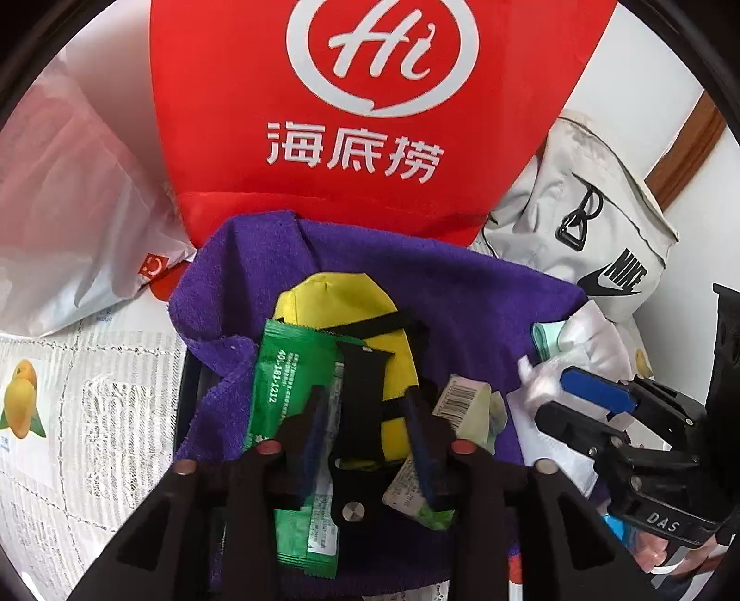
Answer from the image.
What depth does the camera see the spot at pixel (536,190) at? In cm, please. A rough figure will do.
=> 20 cm
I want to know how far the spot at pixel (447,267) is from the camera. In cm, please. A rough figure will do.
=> 20 cm
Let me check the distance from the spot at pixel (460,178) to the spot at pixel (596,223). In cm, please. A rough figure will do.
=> 16 cm
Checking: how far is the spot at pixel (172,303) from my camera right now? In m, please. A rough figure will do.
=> 0.12 m
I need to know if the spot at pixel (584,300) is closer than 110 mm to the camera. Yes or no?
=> No
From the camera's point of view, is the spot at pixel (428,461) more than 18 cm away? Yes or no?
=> No
